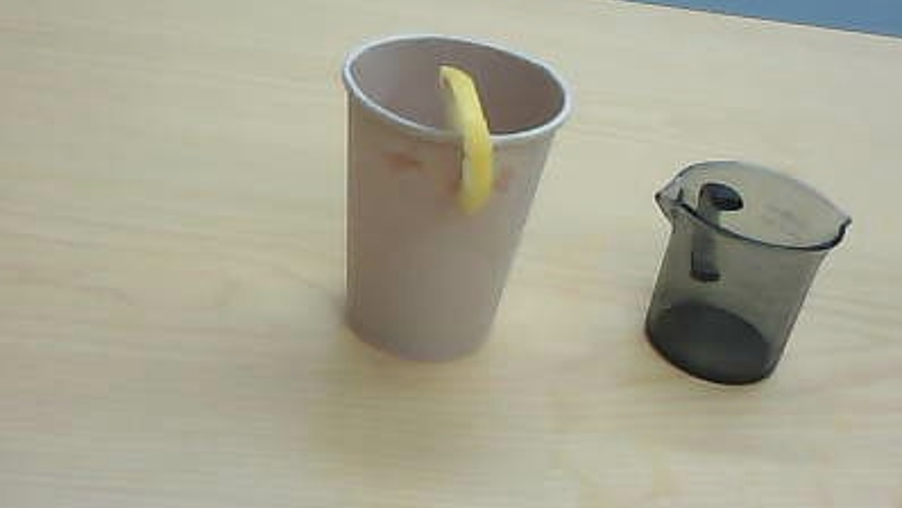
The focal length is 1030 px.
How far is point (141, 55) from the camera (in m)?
0.524
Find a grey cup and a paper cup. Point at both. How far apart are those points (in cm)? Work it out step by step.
Grey cup: at (739, 268), depth ~ 33.9 cm
Paper cup: at (447, 193), depth ~ 30.3 cm
Gap in the image plane ~ 9.9 cm
Depth gap = 33.9 - 30.3 = 3.6 cm
Total distance = sqrt(gap in the image plane**2 + depth gap**2) = sqrt(9.9**2 + 3.6**2) = 10.5 cm
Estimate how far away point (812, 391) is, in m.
0.371
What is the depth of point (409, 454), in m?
0.313
